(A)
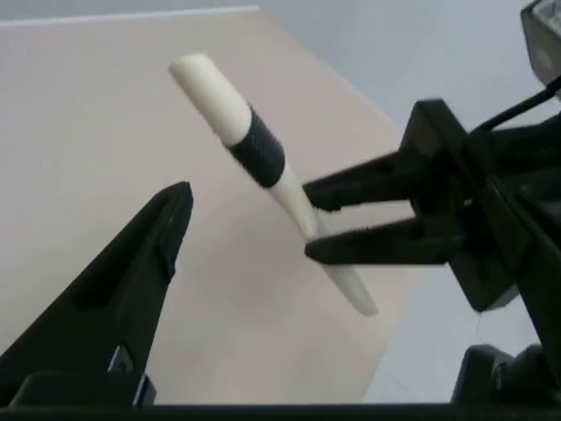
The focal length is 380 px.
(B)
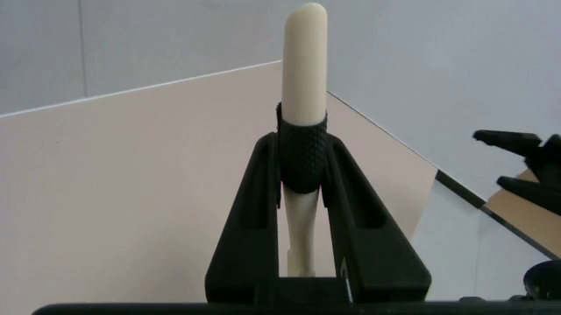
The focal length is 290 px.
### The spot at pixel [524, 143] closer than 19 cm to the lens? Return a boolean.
False

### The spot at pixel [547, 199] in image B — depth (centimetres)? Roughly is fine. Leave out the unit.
30

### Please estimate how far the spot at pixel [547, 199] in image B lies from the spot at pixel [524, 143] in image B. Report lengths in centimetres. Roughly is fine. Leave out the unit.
8

